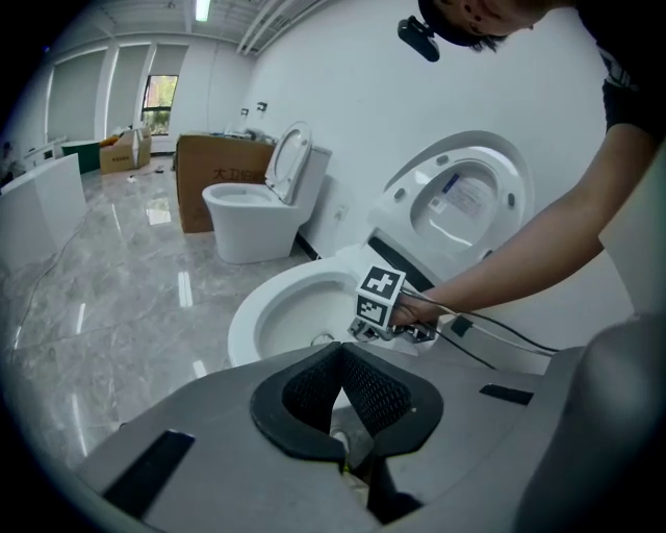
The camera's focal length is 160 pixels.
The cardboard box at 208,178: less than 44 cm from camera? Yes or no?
No
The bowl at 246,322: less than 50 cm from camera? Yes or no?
Yes
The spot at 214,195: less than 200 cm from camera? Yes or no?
Yes
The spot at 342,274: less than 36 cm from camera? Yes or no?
No
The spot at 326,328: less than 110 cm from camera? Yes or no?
Yes
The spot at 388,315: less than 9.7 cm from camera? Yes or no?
No
